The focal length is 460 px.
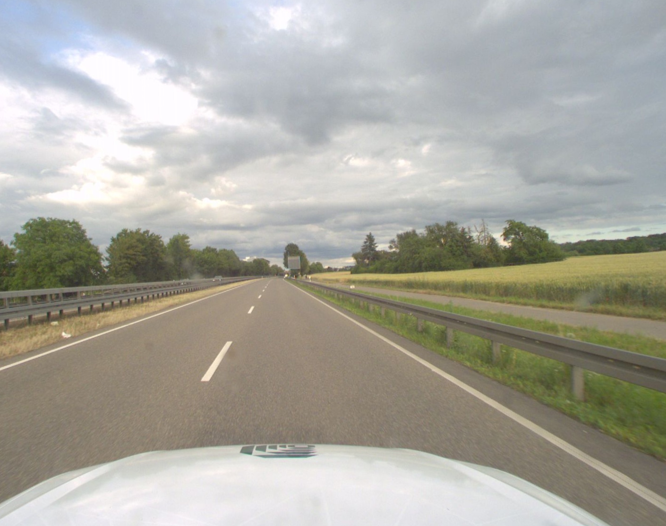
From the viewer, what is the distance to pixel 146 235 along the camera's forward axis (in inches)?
2681

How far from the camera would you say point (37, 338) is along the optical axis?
10360 mm

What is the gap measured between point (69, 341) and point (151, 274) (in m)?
67.5

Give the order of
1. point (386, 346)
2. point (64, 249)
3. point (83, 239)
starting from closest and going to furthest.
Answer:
point (386, 346)
point (64, 249)
point (83, 239)

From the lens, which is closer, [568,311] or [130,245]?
[568,311]

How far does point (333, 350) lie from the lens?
29.7 ft

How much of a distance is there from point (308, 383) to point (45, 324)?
11819mm

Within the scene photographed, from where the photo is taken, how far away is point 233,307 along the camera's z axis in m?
21.4

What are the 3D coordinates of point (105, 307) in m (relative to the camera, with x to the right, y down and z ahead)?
(-11.22, 2.16, 21.03)

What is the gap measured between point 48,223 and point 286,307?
49441 mm

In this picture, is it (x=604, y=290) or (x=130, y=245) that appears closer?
(x=604, y=290)

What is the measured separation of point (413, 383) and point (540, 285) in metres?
18.5

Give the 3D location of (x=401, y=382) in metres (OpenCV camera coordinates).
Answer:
(0.89, 1.64, 6.50)

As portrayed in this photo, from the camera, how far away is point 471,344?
9.08 meters

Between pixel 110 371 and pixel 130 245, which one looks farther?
pixel 130 245

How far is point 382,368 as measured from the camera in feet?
24.5

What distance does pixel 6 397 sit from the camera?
5.34 meters

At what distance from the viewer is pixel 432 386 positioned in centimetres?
628

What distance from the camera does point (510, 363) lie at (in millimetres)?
7850

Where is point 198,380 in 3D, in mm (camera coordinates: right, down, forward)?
(-2023, 1714, 6515)

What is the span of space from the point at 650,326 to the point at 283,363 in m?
10.3

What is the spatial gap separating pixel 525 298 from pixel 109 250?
55.0 m

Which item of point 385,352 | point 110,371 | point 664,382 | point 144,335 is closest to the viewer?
point 664,382
